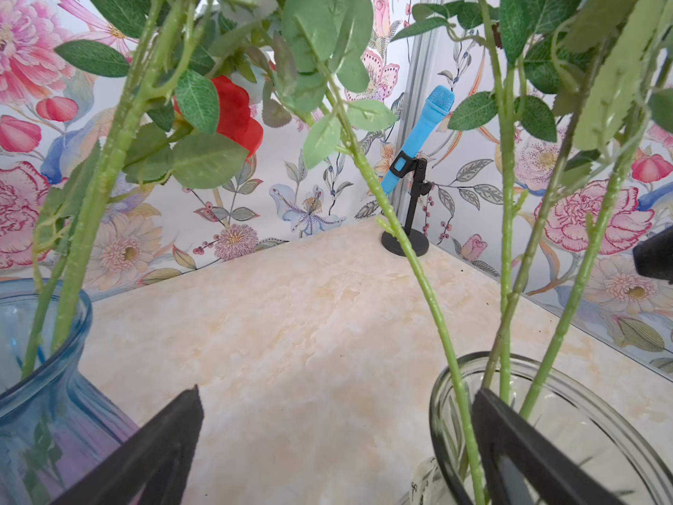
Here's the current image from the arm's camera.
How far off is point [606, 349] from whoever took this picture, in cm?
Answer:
It's 45.8 cm away.
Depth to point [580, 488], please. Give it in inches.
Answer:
Depth: 2.3 in.
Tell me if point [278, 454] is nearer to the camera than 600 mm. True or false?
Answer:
true
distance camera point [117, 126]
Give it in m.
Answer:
About 0.141 m from the camera.
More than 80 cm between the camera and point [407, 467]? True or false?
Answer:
false
